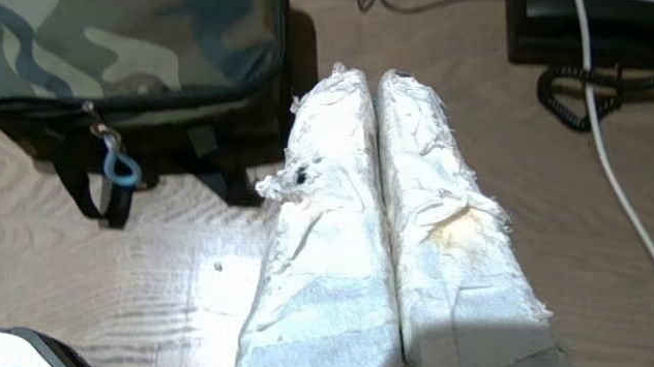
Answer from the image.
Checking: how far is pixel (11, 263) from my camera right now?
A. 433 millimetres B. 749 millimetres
B
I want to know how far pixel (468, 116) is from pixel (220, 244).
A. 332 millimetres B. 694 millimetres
A
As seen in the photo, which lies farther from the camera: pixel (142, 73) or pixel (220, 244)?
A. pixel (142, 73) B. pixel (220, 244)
B
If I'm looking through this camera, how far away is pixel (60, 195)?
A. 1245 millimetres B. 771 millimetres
B
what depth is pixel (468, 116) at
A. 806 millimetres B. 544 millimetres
A
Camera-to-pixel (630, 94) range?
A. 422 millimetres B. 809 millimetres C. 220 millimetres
B
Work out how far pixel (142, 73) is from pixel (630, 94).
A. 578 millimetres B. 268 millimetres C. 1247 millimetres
A
